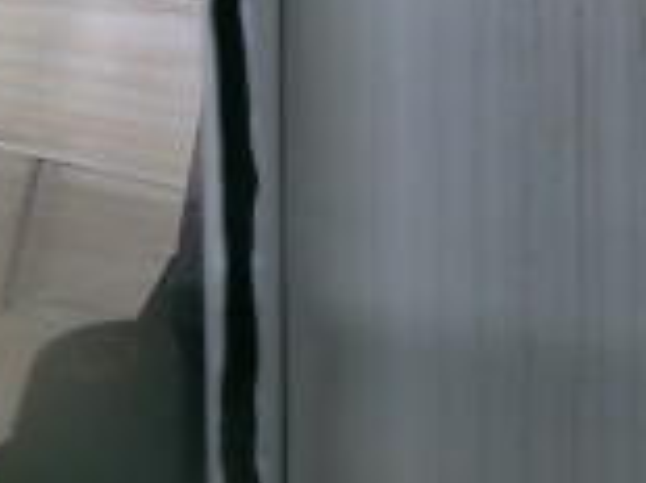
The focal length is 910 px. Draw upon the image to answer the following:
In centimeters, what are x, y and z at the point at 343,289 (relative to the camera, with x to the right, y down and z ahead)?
(0.2, 0.3, 6.5)

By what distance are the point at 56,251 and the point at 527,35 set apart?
0.233 m

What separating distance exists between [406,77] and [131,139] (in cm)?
21.6

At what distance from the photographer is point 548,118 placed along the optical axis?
6.0cm

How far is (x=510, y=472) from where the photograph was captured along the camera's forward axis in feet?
0.209

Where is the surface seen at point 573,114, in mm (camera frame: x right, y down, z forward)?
(17, -9, 60)

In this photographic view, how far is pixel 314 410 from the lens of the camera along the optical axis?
67 mm

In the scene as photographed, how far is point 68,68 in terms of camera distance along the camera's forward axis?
0.269 meters

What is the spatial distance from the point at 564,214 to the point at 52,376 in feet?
0.145

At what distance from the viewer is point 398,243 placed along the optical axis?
0.208 ft

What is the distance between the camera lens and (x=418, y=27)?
0.061m

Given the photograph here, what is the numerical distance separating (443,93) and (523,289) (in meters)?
0.015

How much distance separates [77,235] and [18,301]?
26mm

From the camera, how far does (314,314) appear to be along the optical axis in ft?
0.216

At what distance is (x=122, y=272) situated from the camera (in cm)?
27.2

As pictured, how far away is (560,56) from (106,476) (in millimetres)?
43

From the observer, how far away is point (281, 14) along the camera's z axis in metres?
0.063

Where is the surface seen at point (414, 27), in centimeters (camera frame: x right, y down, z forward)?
(0.6, -1.5, 6.1)
